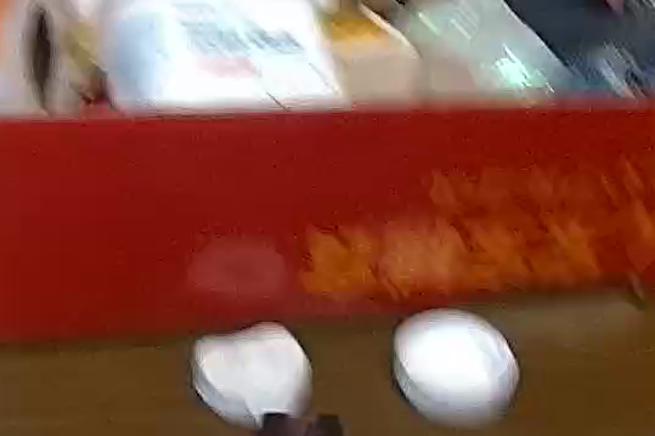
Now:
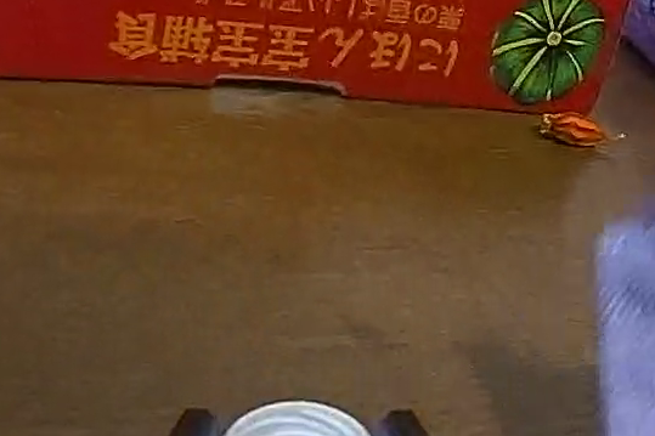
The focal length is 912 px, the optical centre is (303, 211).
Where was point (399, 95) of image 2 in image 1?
out of view
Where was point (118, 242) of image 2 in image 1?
out of view
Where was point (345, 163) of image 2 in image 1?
out of view
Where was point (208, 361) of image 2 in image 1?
out of view
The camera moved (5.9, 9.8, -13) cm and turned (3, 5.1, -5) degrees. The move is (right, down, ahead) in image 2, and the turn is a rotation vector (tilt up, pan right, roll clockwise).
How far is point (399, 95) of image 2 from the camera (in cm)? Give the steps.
In image 1: out of view, so can't triangulate
Depth ≈ 40.3 cm
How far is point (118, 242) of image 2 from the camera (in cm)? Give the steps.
In image 1: out of view, so can't triangulate
Depth ≈ 27.9 cm
